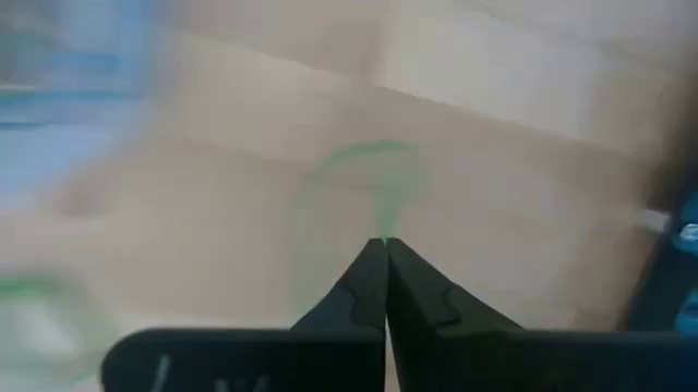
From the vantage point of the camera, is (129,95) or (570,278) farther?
(570,278)

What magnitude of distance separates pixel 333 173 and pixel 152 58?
0.305 feet

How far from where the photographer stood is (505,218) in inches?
7.45

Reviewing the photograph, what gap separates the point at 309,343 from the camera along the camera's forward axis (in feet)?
0.112

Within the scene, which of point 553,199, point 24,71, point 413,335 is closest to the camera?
point 413,335

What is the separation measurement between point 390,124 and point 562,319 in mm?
161

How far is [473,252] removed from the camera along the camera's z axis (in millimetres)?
193

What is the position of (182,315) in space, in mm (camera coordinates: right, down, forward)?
(-87, 63, 185)

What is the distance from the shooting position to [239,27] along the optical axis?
0.491 feet

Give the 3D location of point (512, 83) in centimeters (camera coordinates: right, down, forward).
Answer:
(7.9, -5.4, 16.9)

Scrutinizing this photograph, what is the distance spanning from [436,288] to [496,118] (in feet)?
0.424

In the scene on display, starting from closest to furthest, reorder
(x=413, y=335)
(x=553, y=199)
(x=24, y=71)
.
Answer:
(x=413, y=335) → (x=24, y=71) → (x=553, y=199)

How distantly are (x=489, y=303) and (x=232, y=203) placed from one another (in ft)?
0.501

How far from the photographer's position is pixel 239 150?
0.164 meters

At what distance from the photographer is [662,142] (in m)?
0.186

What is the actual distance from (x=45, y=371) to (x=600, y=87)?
1.056 ft

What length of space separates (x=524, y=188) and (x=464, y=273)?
0.056 m

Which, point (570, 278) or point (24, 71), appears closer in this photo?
point (24, 71)

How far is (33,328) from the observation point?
178 millimetres

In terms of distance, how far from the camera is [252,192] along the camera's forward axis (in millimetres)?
170

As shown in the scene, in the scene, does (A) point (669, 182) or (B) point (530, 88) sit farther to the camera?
(A) point (669, 182)

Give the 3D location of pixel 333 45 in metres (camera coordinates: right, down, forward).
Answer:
(-0.006, -0.067, 0.156)

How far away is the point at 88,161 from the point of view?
6.25 inches
